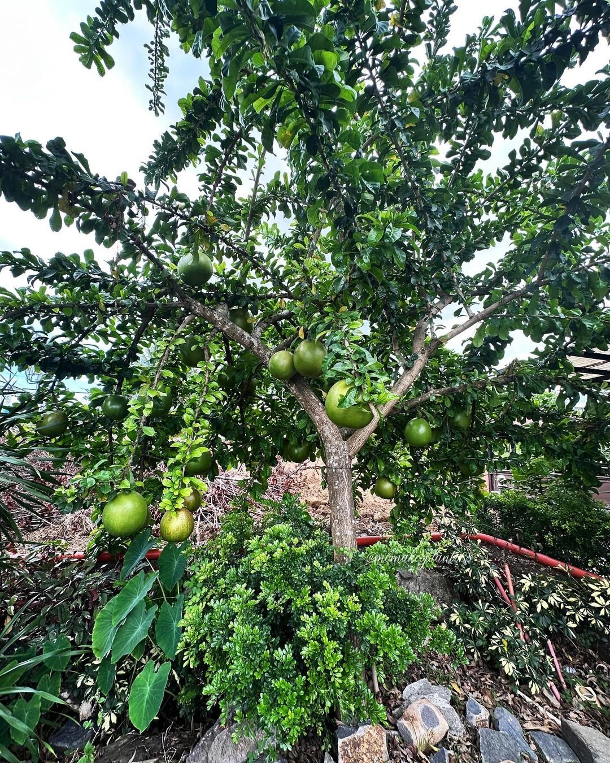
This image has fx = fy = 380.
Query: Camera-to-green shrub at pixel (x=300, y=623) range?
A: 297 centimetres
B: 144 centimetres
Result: B
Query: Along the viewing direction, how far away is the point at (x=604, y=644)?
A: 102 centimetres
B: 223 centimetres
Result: B
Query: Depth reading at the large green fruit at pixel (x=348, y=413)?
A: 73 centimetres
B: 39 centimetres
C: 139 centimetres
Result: C
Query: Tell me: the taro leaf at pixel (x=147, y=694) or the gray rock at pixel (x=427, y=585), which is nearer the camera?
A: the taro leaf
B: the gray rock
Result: A
